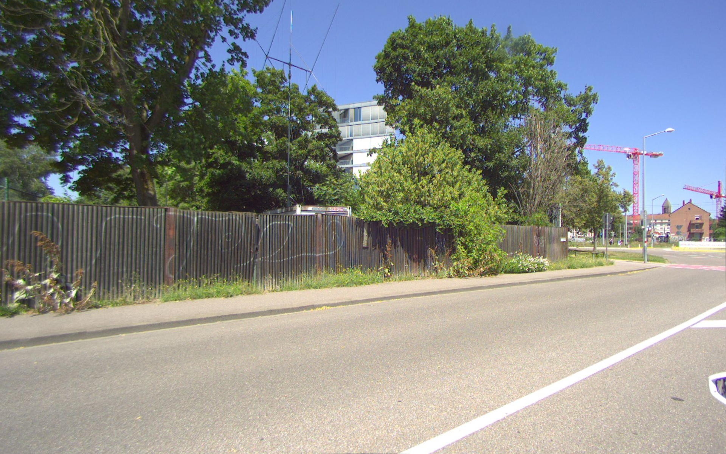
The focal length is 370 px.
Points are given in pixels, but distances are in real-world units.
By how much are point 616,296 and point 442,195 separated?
26.2 ft

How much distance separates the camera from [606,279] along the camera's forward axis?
13.8 m

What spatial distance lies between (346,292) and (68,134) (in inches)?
486

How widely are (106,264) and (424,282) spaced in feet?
27.0

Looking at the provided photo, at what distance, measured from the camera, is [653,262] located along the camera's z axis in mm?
21923

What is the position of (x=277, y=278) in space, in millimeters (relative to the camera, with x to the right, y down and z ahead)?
(-2387, 1257, 10057)

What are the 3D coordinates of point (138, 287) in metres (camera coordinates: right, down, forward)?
(-5.00, 1.22, 8.21)

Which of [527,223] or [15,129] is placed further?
[527,223]

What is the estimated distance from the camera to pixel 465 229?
1505 centimetres

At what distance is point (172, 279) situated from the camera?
8.69 metres

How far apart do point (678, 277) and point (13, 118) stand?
27.0 metres

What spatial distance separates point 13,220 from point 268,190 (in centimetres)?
2279

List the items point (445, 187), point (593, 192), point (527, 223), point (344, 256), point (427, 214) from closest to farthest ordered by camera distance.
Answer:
point (344, 256)
point (427, 214)
point (445, 187)
point (527, 223)
point (593, 192)

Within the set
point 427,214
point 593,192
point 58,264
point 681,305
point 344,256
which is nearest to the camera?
point 58,264

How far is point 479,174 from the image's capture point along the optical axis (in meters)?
21.2

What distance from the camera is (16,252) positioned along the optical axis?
23.5 feet

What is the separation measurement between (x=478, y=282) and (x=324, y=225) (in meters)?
5.09

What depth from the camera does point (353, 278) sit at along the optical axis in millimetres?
11019

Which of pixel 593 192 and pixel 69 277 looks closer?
pixel 69 277

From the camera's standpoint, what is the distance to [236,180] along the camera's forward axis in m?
26.2

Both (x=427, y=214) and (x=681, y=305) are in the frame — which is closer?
(x=681, y=305)

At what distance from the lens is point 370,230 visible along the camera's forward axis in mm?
12191

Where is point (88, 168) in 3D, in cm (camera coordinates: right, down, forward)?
(-1279, -271, 1715)
